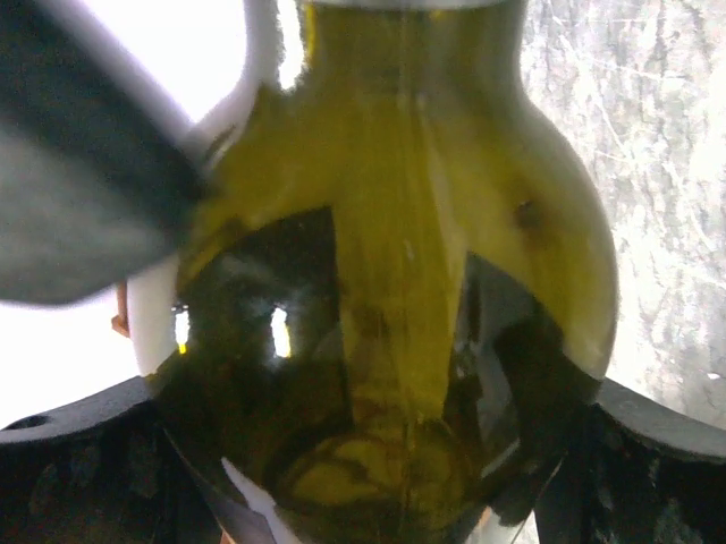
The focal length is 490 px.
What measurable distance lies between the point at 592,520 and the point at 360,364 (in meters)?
0.05

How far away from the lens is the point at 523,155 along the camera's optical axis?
70 millimetres

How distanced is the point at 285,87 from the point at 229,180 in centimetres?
1.5

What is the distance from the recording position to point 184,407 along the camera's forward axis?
0.08 m

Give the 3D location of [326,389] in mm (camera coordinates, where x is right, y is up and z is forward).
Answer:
(-5, -16, 66)

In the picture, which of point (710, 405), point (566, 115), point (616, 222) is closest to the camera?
point (710, 405)

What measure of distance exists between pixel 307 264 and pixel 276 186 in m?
0.01

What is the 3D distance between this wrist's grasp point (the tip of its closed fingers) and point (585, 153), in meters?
0.18

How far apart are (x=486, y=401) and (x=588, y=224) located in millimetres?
32

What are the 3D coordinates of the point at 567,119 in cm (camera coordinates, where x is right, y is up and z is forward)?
(11.7, 8.7, 26.8)

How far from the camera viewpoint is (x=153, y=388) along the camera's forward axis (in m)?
0.08

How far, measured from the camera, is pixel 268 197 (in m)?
0.07

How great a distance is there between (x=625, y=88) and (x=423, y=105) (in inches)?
8.76

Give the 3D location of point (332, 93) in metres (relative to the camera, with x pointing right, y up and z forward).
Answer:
(-0.004, 0.023, 0.063)

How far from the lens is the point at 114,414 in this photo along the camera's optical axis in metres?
0.08

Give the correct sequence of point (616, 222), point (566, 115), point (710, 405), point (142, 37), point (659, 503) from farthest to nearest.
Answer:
point (142, 37) → point (566, 115) → point (616, 222) → point (710, 405) → point (659, 503)

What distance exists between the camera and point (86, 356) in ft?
2.00

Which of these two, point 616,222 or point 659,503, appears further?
point 616,222

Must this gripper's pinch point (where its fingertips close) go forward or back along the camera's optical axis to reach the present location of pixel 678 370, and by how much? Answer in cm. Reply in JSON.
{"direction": "forward", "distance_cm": 5.9}

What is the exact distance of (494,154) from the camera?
0.07 metres

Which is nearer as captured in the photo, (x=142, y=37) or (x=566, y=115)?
(x=566, y=115)

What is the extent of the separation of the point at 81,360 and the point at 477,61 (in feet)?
2.16

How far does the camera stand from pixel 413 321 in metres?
0.06

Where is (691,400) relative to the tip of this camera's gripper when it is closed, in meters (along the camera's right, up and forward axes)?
(0.138, -0.039, 0.054)

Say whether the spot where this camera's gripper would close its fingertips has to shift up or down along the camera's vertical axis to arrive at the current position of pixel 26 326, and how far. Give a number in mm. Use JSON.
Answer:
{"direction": "down", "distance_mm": 44}

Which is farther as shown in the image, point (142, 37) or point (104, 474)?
point (142, 37)

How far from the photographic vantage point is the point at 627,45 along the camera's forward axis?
23.1 cm
